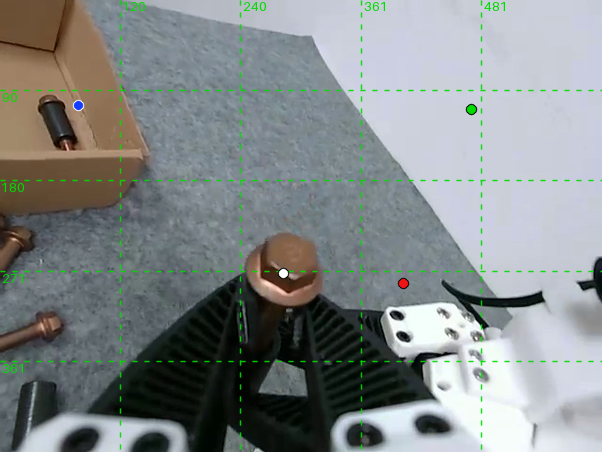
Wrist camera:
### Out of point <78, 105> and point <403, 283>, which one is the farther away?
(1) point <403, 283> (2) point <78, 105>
1

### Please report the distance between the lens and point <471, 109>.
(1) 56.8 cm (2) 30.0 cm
1

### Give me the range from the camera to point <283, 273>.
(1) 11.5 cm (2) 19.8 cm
1

